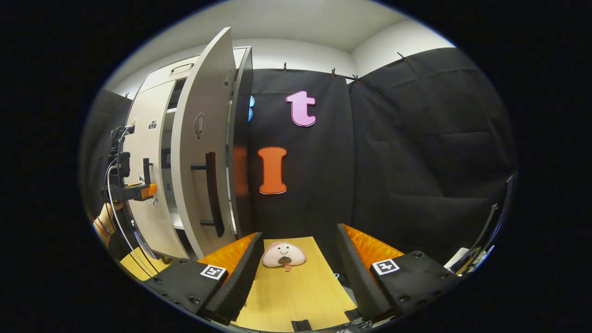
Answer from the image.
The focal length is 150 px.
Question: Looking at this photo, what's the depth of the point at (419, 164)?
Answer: Its depth is about 23.9 inches.

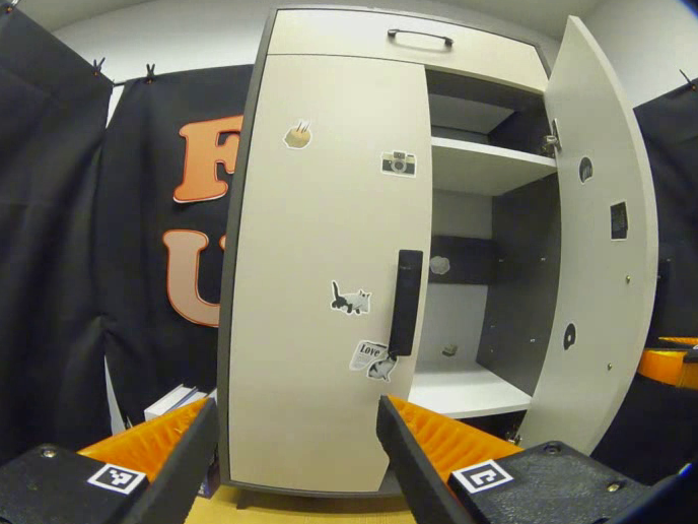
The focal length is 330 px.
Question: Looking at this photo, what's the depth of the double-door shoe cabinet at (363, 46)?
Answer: Its depth is about 16.4 inches.

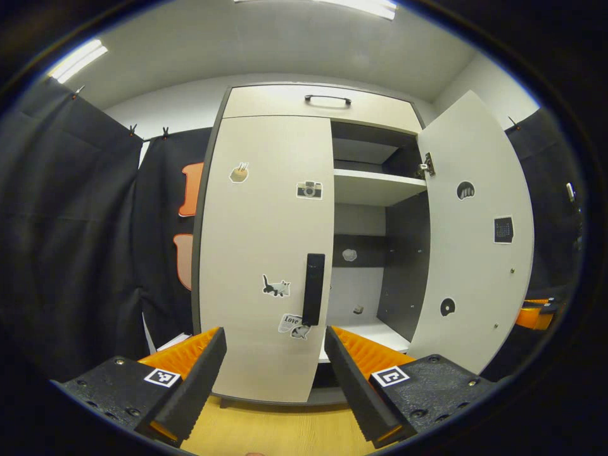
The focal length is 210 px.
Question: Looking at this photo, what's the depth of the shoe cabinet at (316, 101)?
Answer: Its depth is about 16.2 inches.

